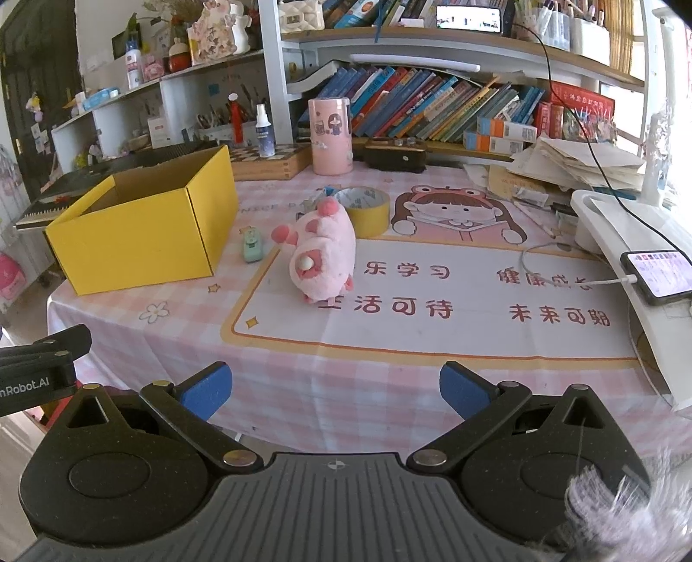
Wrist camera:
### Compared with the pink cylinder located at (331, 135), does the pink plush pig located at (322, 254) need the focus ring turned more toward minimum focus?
yes

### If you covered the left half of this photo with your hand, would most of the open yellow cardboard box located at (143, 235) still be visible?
no

